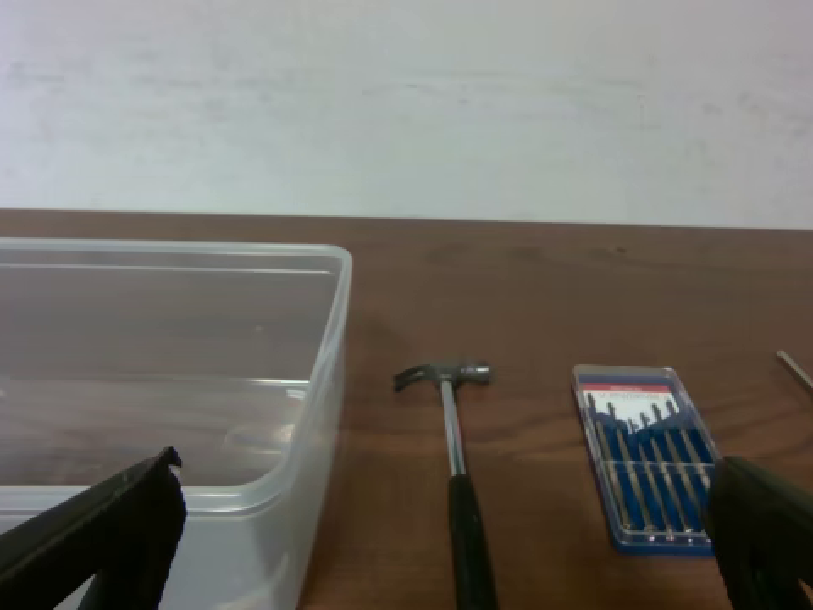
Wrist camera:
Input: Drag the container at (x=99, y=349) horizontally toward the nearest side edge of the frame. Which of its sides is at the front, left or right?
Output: left
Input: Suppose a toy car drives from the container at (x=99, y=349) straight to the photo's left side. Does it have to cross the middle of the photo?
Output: no
